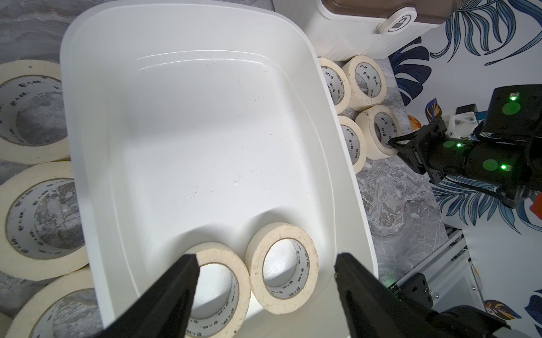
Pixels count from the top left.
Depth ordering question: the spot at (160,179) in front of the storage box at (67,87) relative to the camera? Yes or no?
no
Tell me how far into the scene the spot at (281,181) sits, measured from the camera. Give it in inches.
approximately 13.6 in
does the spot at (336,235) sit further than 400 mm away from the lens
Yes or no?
no
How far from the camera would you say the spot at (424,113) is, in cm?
approximately 54.5 cm
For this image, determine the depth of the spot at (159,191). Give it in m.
approximately 0.274 m
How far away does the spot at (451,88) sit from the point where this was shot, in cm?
approximately 48.2 cm
